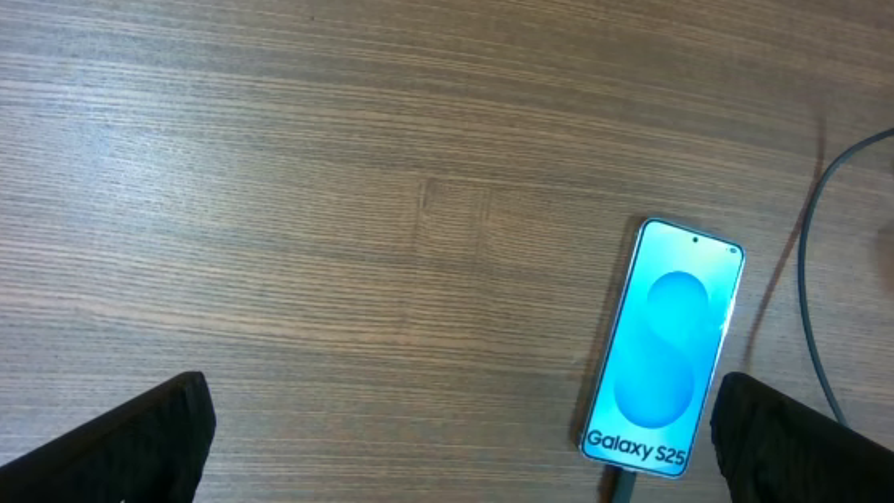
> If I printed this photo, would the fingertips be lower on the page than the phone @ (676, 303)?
yes
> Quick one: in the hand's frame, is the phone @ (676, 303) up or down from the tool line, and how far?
down by 11.1 centimetres
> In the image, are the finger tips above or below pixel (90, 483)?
above
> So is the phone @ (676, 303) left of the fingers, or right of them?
right
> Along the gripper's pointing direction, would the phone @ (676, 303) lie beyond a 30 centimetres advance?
no
